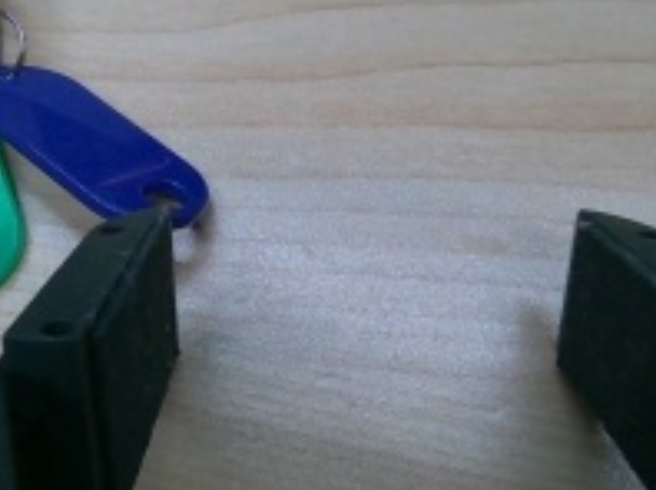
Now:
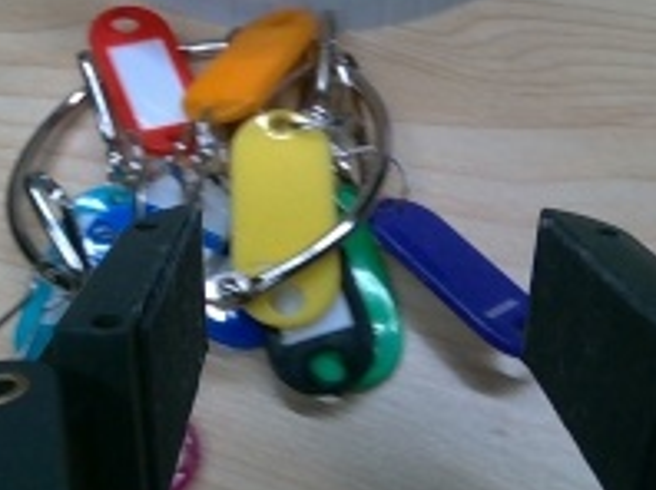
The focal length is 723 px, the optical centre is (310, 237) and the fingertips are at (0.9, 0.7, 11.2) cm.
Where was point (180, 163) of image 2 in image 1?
out of view
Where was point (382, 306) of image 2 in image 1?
out of view
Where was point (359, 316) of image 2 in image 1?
out of view
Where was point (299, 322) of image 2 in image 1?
out of view
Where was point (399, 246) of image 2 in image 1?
[8, 122]
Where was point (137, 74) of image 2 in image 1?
out of view
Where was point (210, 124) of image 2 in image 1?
out of view
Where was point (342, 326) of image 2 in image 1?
out of view
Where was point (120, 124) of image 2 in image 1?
out of view
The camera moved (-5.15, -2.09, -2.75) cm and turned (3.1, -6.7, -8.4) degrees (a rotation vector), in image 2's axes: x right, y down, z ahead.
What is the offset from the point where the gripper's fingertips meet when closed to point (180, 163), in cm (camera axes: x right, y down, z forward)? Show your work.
In image 1: out of view, so can't triangulate
Depth ≈ 16.5 cm
Right of the camera = (x - centre x) × depth / focal length = (180 - 310) × 16.5 / 723 = -3.0 cm
Down from the camera = (y - centre y) × depth / focal length = (163 - 237) × 16.5 / 723 = -1.7 cm
Offset = (right, down, depth) - fingertips = (-3.0, -1.7, 16.5) - (0.9, 0.7, 11.2) = (-3.9, -2.4, 5.3) cm
If I closed now, would that point be between the fingertips? no
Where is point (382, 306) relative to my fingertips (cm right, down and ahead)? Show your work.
In image 1: out of view, so can't triangulate
Depth ≈ 14.9 cm
Right of the camera = (x - centre x) × depth / focal length = (382 - 310) × 14.9 / 723 = 1.5 cm
Down from the camera = (y - centre y) × depth / focal length = (306 - 237) × 14.9 / 723 = 1.4 cm
Offset = (right, down, depth) - fingertips = (1.5, 1.4, 14.9) - (0.9, 0.7, 11.2) = (0.6, 0.7, 3.7) cm
If I closed now, would that point be between the fingertips? no
